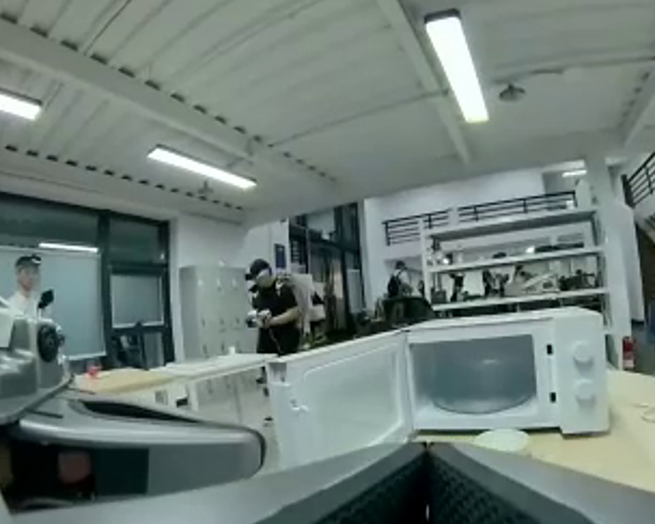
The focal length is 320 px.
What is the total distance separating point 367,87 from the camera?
262.4 centimetres

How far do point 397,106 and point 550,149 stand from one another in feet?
6.679

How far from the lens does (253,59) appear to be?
228.7 cm

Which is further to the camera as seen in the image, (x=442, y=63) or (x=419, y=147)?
(x=419, y=147)

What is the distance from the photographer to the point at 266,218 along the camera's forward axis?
5.267m

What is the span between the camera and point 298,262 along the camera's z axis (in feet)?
17.184

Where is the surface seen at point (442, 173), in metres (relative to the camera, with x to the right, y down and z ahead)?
(1.436, -1.169, 3.959)

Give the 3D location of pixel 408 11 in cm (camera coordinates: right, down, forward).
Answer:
(40.2, -157.5, 173.7)

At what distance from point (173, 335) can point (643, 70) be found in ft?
20.764

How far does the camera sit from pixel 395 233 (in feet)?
16.435

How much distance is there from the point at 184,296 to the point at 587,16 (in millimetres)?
5233

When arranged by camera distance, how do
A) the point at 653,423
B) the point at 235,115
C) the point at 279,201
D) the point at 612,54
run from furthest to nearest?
the point at 279,201 > the point at 235,115 > the point at 612,54 > the point at 653,423

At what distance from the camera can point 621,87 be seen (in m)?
2.046

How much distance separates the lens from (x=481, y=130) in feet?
10.457

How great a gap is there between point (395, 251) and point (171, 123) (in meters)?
3.445

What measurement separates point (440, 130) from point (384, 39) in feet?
4.850

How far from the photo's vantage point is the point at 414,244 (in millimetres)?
4807

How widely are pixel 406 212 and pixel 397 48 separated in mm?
3253

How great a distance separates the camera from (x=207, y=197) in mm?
4974

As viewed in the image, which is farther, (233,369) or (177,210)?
(177,210)

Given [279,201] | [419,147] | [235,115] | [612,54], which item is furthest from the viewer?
[279,201]

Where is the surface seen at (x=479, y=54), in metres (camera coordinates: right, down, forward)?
(1.066, -1.641, 2.104)

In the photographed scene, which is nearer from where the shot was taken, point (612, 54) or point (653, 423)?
point (653, 423)
